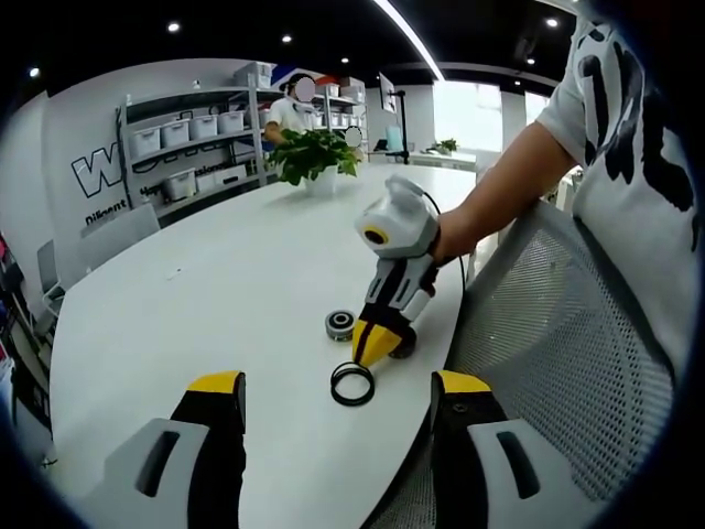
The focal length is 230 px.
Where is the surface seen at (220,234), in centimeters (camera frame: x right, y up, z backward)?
(-40.9, 11.0, -66.7)

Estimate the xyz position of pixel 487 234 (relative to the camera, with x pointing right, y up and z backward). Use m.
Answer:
(0.179, 0.044, -0.261)

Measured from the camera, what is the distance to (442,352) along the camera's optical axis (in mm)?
256

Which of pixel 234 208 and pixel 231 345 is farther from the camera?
pixel 234 208

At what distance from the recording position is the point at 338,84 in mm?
3771

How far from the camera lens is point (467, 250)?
263 mm

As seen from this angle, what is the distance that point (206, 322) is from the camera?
0.323 m

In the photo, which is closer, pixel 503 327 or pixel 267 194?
pixel 503 327

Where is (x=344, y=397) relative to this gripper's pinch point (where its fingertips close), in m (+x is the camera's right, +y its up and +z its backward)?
(-0.008, -0.075, -0.102)

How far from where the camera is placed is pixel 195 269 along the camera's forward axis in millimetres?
478

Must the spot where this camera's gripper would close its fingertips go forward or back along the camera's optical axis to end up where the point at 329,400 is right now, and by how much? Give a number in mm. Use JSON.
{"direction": "forward", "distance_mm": 100}

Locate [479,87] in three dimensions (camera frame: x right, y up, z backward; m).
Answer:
(2.899, 3.987, -3.364)

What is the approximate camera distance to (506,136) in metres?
3.589

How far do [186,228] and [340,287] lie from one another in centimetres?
78.7

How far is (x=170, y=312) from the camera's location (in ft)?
1.123

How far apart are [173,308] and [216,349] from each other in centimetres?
17.8

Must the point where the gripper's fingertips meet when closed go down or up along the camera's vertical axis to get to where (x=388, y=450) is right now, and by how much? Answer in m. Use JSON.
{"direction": "down", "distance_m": 0.107}

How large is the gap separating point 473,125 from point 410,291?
5.510m

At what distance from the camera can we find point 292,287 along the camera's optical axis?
39.4 centimetres

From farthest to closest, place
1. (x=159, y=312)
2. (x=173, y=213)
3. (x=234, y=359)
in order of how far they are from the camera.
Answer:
(x=173, y=213) > (x=159, y=312) > (x=234, y=359)

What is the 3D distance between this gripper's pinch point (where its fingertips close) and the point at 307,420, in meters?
0.129

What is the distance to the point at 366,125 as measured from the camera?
428.0 cm

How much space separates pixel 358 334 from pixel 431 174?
1357 mm

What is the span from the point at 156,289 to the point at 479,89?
19.670 feet

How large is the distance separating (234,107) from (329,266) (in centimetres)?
314.0

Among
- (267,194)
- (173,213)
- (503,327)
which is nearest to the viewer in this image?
(503,327)
